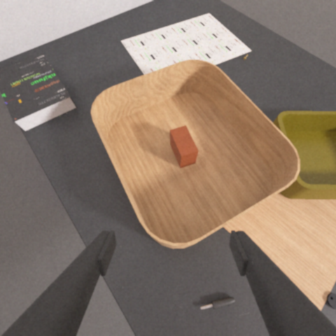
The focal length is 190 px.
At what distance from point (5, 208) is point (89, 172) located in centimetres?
114.3

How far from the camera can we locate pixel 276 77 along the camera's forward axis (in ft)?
1.53

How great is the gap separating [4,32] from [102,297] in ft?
3.53

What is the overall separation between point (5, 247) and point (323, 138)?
145.7 cm

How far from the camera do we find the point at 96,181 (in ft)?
1.17

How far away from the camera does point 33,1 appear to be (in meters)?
0.46

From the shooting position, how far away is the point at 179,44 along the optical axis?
1.724 ft

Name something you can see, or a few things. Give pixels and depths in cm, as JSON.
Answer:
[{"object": "block", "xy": [183, 146], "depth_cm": 32.4}, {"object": "plug", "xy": [220, 303], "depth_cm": 26.2}, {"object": "bin", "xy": [222, 140], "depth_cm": 38.5}, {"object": "book", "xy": [33, 92], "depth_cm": 40.8}]

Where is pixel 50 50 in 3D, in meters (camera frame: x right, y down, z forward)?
(-0.321, -0.322, 0.523)

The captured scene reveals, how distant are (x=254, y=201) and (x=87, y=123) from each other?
1.220ft

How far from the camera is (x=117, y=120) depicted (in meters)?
0.41

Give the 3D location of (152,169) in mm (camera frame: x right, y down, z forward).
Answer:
(-30, 3, 359)

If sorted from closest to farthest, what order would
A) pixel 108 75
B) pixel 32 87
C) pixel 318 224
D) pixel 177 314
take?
pixel 177 314 < pixel 318 224 < pixel 32 87 < pixel 108 75

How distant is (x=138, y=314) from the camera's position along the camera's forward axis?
0.27 meters

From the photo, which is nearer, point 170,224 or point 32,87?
point 170,224

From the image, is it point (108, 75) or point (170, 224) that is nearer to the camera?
point (170, 224)

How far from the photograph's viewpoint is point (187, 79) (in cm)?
40.9

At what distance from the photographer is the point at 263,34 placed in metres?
0.54
